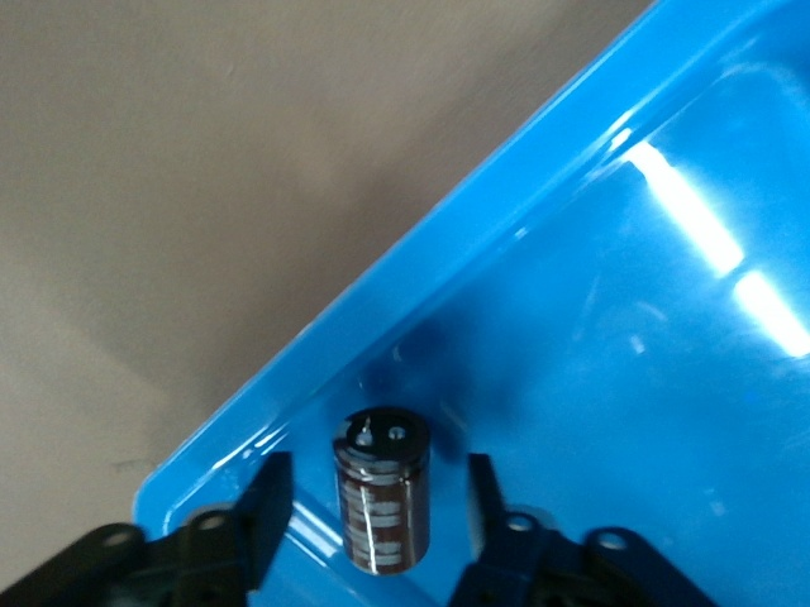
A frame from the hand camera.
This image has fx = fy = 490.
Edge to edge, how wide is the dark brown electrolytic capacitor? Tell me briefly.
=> Somewhere near 25 mm.
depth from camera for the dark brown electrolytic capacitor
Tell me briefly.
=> The camera is 129 mm from the dark brown electrolytic capacitor.
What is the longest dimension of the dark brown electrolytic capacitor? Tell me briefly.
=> around 48 mm
